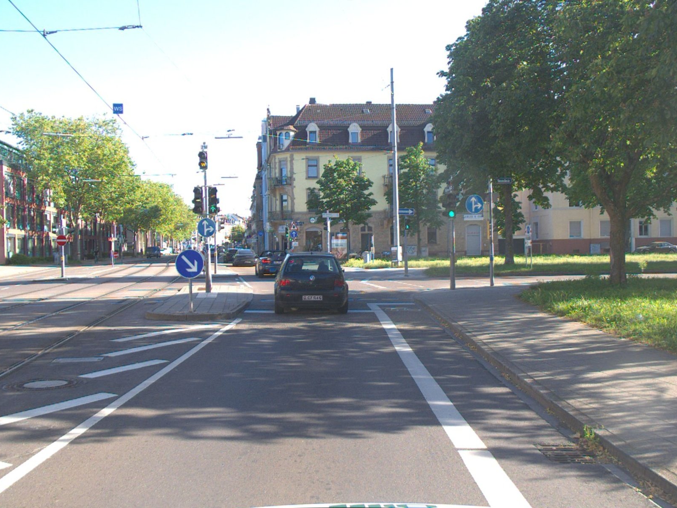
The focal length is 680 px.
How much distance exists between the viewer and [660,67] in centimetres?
881

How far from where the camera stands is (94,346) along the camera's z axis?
1060 centimetres

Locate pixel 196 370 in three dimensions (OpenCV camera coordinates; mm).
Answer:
(-1766, 1373, 8514)

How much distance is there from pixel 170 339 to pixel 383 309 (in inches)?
260

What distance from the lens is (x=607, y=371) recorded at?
7.75 m

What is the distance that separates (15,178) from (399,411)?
8012 centimetres

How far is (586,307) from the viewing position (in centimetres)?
1329

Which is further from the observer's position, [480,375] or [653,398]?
[480,375]

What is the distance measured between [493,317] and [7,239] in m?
71.8

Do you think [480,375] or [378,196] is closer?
[480,375]

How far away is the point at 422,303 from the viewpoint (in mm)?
18263

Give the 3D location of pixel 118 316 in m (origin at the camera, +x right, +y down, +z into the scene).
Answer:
(-4.90, 1.32, 15.29)

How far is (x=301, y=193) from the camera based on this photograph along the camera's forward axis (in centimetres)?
7392

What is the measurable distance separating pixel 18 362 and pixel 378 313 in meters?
8.18

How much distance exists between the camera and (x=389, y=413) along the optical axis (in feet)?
21.0

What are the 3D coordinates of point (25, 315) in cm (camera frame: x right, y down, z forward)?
(-730, 137, 1606)

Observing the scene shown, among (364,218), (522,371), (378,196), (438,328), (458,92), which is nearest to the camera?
(522,371)

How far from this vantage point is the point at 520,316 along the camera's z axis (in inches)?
526

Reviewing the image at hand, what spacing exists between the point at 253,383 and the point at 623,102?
668 centimetres

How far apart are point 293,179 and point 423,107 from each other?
17.6 meters

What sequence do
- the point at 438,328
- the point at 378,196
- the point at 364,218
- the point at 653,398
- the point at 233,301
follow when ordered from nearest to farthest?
1. the point at 653,398
2. the point at 438,328
3. the point at 233,301
4. the point at 364,218
5. the point at 378,196

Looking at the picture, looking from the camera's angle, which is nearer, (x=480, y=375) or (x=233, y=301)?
(x=480, y=375)

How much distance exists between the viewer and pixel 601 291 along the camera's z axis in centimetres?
1626
